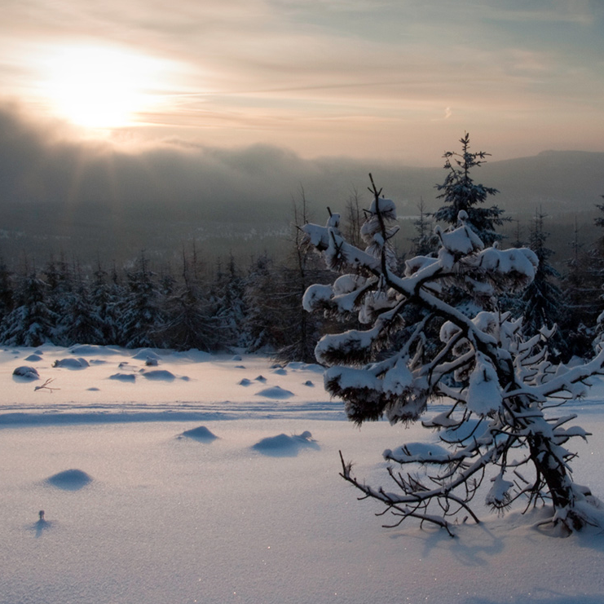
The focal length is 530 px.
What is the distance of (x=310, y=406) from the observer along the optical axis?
10024 mm

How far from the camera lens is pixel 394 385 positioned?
3.42 m

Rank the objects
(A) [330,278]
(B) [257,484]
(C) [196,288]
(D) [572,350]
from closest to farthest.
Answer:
1. (B) [257,484]
2. (A) [330,278]
3. (D) [572,350]
4. (C) [196,288]

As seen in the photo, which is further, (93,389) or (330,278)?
(330,278)

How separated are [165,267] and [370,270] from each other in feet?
208

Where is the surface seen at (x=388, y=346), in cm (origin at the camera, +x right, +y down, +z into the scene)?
(60, 30, 373)

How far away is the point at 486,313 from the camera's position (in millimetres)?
4192

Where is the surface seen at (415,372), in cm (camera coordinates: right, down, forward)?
(80, 50, 380)

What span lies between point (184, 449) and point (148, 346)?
3040 cm

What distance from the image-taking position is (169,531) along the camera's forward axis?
391cm

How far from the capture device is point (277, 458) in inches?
235

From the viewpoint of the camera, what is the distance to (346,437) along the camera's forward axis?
7.31 meters

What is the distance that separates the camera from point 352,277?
3550 millimetres

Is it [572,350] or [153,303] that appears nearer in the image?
[572,350]

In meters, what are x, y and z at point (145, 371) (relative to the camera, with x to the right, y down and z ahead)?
(-4.06, 1.79, 13.74)

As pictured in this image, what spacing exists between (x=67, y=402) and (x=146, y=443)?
338cm

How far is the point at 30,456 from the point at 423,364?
4.40 metres

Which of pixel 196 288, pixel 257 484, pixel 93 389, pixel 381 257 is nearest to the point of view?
pixel 381 257

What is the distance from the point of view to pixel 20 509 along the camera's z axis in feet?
13.6

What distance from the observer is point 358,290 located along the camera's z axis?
3.49m

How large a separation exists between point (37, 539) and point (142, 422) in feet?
14.0

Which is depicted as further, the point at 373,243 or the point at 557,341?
the point at 557,341

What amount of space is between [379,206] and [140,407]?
6953mm
